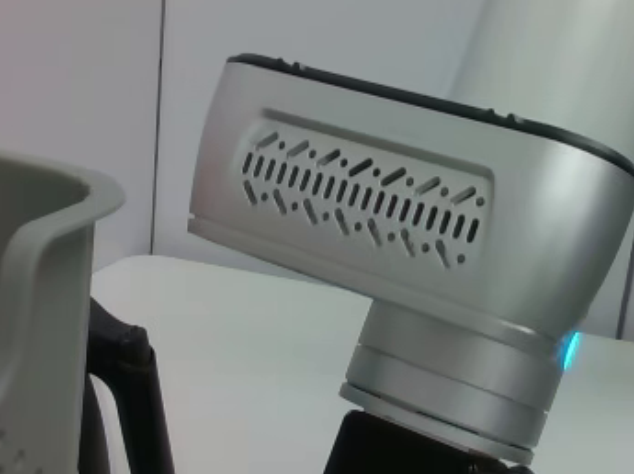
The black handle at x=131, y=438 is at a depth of 45.4 cm.
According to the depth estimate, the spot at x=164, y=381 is 68.0 cm from the camera.
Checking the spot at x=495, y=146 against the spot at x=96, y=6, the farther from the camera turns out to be the spot at x=96, y=6.
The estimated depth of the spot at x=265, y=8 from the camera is 86.8 cm.
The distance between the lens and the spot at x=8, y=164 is 35.4 cm.
